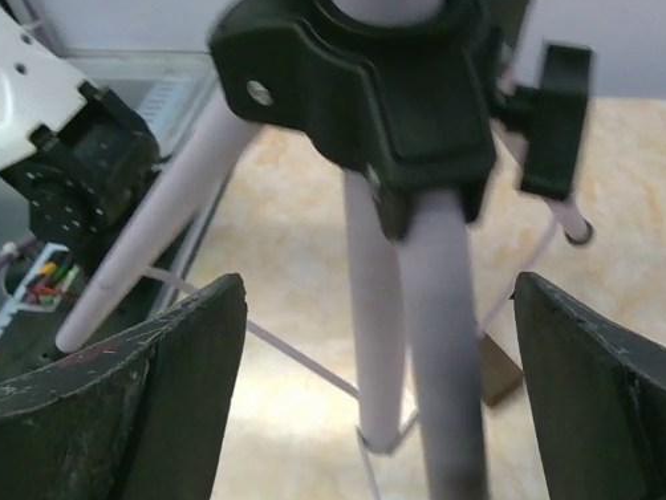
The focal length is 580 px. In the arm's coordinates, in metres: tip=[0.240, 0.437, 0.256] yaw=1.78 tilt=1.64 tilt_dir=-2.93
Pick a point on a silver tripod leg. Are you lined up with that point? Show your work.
Silver tripod leg: at (377, 330)
Where the gripper would land if it went straight down: (380, 287)
Offset right in the picture ≈ -0.002 m
Offset up in the picture ≈ 0.011 m (measured in the arm's xy plane; from this camera angle, the point appears below the landing spot)
Picture right, in the arm's axes = (cos(yaw), sin(yaw)) = (cos(1.78), sin(1.78)) = (-0.208, 0.978)
Picture up, in the arm's axes = (-sin(yaw), cos(yaw)) = (-0.978, -0.208)
Move = offset right · picture right + offset up · picture up = -0.002 · (-0.208, 0.978) + 0.011 · (-0.978, -0.208) = (-0.010, -0.004) m
Target = tip + move = (0.240, 0.437) + (-0.010, -0.004) = (0.230, 0.433) m
Length of the move = √((-0.010)² + (-0.004)²) = 0.011 m
Lined up (within 0.02 m)? 0.011 < 0.02, so yes
